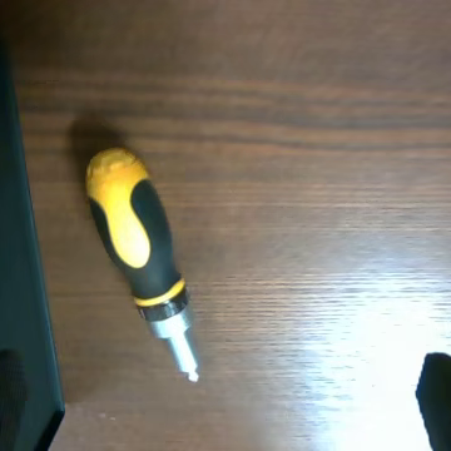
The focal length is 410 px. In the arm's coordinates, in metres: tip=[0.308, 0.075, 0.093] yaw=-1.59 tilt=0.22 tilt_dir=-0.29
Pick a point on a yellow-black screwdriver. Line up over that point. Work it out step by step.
Yellow-black screwdriver: at (129, 214)
Spot straight below the gripper: (210, 247)
Error right in the image ≈ -0.033 m
Error up in the image ≈ 0.022 m
Image right, in the arm's axes = (cos(yaw), sin(yaw)) = (cos(-1.59), sin(-1.59)) = (-0.019, -1.000)
Image up, in the arm's axes = (-sin(yaw), cos(yaw)) = (1.000, -0.019)
Move = error right × image right + error up × image up = -0.033 × (-0.019, -1.000) + 0.022 × (1.000, -0.019) = (0.023, 0.033) m
Target = tip + move = (0.308, 0.075) + (0.023, 0.033) = (0.331, 0.108) m
Length of the move = √(0.023² + 0.033²) = 0.040 m
Lined up already (within 0.02 m)? 0.040 ≥ 0.02, so no
